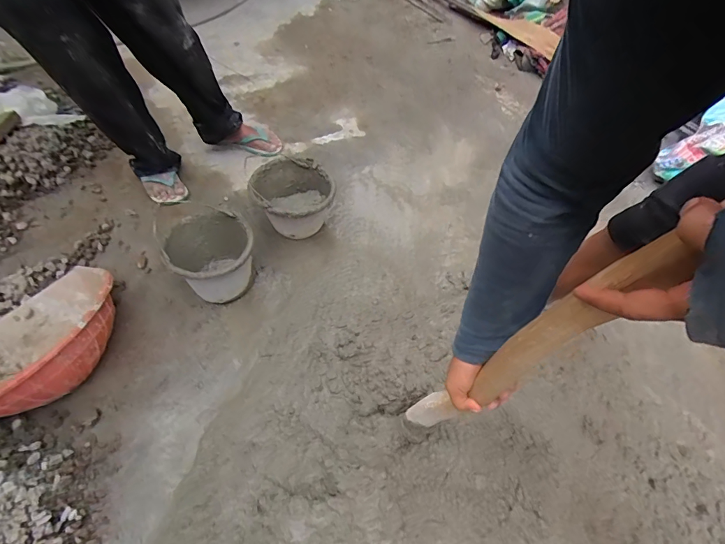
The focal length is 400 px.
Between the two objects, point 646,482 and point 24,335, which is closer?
point 646,482

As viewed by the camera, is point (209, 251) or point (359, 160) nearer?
point (209, 251)

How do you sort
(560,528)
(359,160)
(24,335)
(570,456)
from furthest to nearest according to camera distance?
(359,160), (24,335), (570,456), (560,528)

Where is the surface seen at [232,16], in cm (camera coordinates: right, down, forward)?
(-62.4, -122.6, 192.7)

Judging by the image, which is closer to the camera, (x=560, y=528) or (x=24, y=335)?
(x=560, y=528)

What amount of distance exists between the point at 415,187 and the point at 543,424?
84.5 cm

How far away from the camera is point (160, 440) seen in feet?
2.884

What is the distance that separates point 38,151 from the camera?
1.343 m

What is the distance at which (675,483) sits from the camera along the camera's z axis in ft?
2.432

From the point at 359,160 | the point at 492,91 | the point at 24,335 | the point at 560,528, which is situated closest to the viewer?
the point at 560,528

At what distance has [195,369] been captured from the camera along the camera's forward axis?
97.6cm

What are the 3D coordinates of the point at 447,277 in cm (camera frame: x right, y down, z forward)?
(23.8, 1.5, 112.5)

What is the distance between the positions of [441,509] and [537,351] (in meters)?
0.480

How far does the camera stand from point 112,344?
3.299ft

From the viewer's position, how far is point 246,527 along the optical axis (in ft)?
2.380

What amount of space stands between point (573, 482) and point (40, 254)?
145.2 centimetres

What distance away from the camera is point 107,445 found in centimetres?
87.9

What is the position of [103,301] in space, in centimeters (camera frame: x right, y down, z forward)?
(-59.1, 6.7, 92.0)

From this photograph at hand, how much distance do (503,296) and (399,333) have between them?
524 millimetres

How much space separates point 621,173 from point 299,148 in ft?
4.219

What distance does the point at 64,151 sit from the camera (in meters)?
1.384

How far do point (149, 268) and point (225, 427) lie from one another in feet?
1.846

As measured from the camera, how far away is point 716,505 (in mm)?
745
